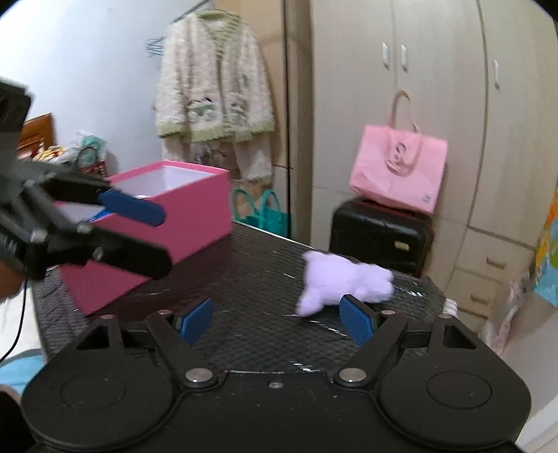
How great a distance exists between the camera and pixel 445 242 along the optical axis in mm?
879

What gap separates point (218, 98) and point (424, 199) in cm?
91.1

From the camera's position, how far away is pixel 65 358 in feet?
0.162

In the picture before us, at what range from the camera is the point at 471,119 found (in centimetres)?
63.3

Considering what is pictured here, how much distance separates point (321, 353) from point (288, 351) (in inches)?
1.23

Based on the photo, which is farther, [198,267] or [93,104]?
[93,104]

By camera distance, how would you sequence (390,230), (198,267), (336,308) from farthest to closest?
(390,230) → (198,267) → (336,308)

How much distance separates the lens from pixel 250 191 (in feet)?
4.357

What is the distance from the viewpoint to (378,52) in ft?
2.365

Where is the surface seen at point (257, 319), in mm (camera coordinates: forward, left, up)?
(274, 20, -84)

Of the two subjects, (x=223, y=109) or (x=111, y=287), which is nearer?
(x=111, y=287)

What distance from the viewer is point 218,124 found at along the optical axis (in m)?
1.025

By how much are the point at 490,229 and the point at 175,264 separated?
103.7 centimetres

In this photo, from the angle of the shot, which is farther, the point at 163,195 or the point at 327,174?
the point at 327,174

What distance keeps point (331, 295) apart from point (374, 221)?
2.074ft

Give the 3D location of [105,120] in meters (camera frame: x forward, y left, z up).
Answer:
(1.172, 1.009, 0.723)

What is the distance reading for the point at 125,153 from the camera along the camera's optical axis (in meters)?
1.352

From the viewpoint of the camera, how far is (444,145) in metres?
0.677

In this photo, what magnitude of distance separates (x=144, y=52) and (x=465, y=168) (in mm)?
1794

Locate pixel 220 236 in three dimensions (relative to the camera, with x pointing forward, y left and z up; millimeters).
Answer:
(428, 92, 9)

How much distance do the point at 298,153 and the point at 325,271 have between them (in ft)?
3.622

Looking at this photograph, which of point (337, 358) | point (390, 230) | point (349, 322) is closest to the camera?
point (349, 322)

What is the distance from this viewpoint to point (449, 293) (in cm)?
94.0
